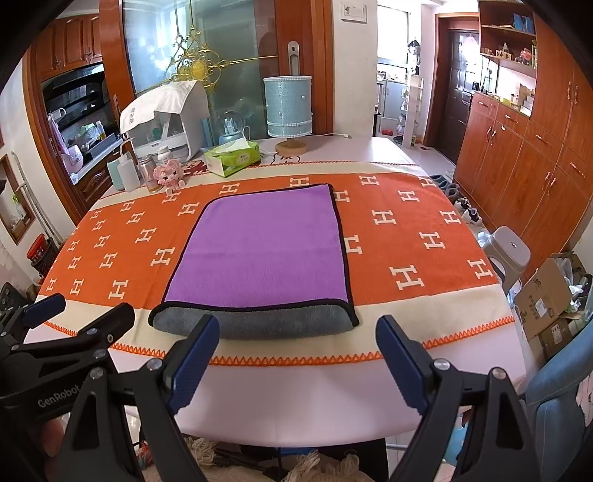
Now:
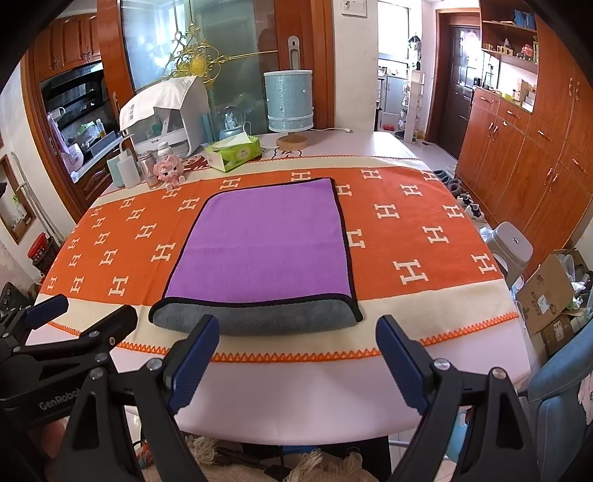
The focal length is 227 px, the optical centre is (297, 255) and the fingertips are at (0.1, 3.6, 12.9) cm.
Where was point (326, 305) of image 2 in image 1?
[324, 310]
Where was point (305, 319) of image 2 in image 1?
[303, 324]
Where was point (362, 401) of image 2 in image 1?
[360, 404]
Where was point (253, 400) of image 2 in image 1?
[252, 403]
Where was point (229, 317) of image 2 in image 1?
[228, 321]
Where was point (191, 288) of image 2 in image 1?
[191, 292]
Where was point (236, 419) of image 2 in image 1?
[236, 421]
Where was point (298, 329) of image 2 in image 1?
[296, 334]
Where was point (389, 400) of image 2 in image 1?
[388, 402]
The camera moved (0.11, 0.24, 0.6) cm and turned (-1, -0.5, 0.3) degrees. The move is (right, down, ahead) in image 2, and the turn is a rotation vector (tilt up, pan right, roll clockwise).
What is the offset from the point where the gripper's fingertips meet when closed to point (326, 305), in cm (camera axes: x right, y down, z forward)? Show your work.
In image 1: (324, 310)
Lens distortion: small
Corrected for the turn = (324, 310) rotated by (1, 0.5, -0.3) degrees = (326, 306)
Parallax in y = 306 - 305 = 1 px, too small to triangulate
Estimated depth ≈ 28.1 cm
Right of the camera ≈ 3.7 cm
Down from the camera ≈ 6.3 cm
Offset = (right, down, depth) - fingertips = (3.7, 6.3, 28.1) - (0.1, 3.6, 12.9) = (3.6, 2.7, 15.2) cm
Between the fingers? no
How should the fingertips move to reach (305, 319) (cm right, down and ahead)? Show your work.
In image 1: (303, 324)
Lens distortion: small
Corrected for the turn = (303, 324) rotated by (1, 0.5, -0.3) degrees = (305, 320)
Parallax in y = 320 - 319 = 1 px, too small to triangulate
Estimated depth ≈ 27.4 cm
Right of the camera ≈ 1.0 cm
Down from the camera ≈ 8.0 cm
Offset = (right, down, depth) - fingertips = (1.0, 8.0, 27.4) - (0.1, 3.6, 12.9) = (0.9, 4.4, 14.5) cm
Between the fingers? no
